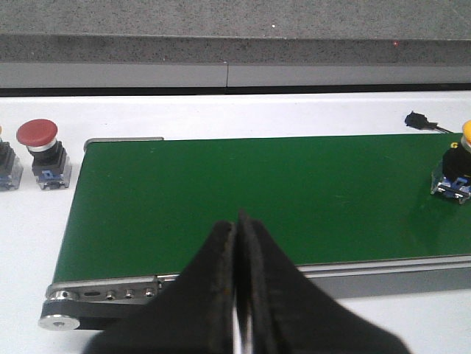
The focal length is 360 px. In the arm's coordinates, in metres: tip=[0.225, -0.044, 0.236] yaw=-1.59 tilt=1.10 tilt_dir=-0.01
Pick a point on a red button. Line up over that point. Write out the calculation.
Red button: pixel (37, 133)
Where the gripper would land: below the image
Offset right in the image ≈ -0.195 m
Offset up in the image ≈ 0.213 m
Image right, in the arm's axes = (cos(yaw), sin(yaw)) = (cos(-1.59), sin(-1.59)) = (-0.019, -1.000)
Image up, in the arm's axes = (-sin(yaw), cos(yaw)) = (1.000, -0.019)
Move = offset right · image right + offset up · image up = -0.195 · (-0.019, -1.000) + 0.213 · (1.000, -0.019) = (0.217, 0.191) m
Goal = tip + move = (0.225, -0.044) + (0.217, 0.191) = (0.442, 0.147) m
Length of the move = √(0.217² + 0.191²) = 0.289 m
Already lined up (within 0.02 m)? 0.289 ≥ 0.02, so no
